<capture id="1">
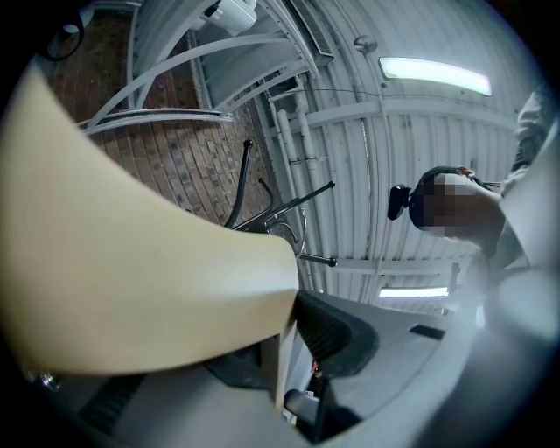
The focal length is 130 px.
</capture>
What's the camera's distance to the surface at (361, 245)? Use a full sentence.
Seen from the camera, the surface at (361, 245) lies at a depth of 1.8m.
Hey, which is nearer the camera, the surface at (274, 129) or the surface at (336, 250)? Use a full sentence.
Comparing the surface at (274, 129) with the surface at (336, 250), the nearer to the camera is the surface at (274, 129).
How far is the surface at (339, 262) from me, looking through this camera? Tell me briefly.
The camera depth at the surface at (339, 262) is 2.0m.
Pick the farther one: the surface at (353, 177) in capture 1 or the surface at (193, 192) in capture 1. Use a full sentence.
Of the surface at (353, 177) in capture 1 and the surface at (193, 192) in capture 1, the more distant from the viewpoint is the surface at (353, 177) in capture 1.
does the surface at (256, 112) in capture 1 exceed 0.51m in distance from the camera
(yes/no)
Yes.
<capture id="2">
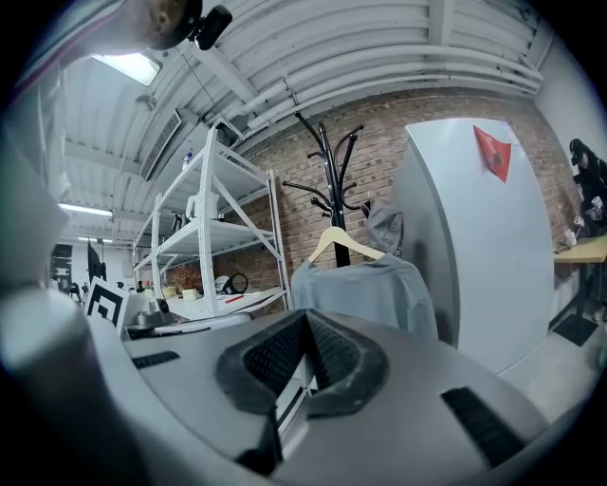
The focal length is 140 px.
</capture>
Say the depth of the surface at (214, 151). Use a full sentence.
From the viewpoint of this photo, the surface at (214, 151) is 0.7m away.
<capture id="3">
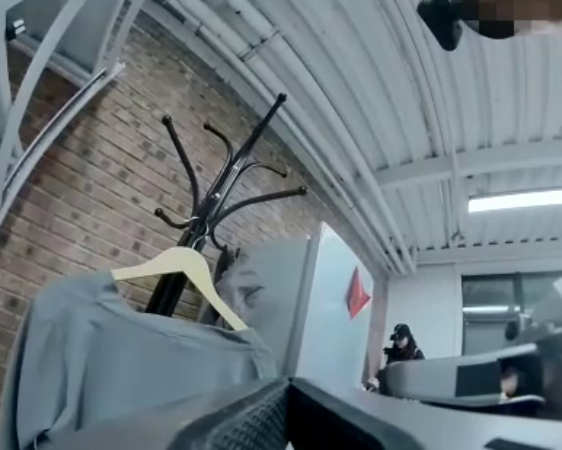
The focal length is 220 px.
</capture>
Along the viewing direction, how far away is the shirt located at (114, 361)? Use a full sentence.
The z-distance from the camera to the shirt located at (114, 361) is 0.3m.
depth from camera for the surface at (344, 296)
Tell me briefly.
From the lens, the surface at (344, 296) is about 0.7m away.
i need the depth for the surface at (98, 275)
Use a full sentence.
From where the picture was taken, the surface at (98, 275) is about 0.3m away.
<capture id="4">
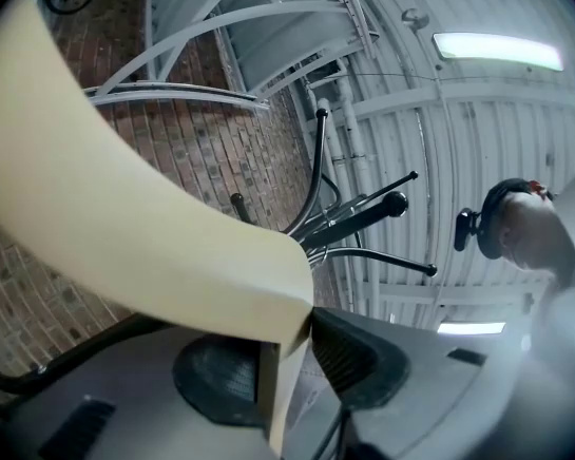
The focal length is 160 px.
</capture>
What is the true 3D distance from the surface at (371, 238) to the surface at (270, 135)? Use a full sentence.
As the crow flies, the surface at (371, 238) to the surface at (270, 135) is 1.1m.
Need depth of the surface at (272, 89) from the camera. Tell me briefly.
The depth of the surface at (272, 89) is 0.6m.
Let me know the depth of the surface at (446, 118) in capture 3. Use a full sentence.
Relative to the camera, the surface at (446, 118) in capture 3 sits at a depth of 1.3m.
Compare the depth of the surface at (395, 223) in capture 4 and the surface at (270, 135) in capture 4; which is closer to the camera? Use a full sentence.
From the camera's viewpoint, the closer of the surface at (395, 223) in capture 4 and the surface at (270, 135) in capture 4 is the surface at (270, 135) in capture 4.
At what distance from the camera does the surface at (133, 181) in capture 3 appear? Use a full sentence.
The estimated depth of the surface at (133, 181) in capture 3 from the camera is 0.8m.
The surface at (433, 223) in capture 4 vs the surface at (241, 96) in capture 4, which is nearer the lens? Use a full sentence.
Between the surface at (433, 223) in capture 4 and the surface at (241, 96) in capture 4, the lens is nearest to the surface at (241, 96) in capture 4.
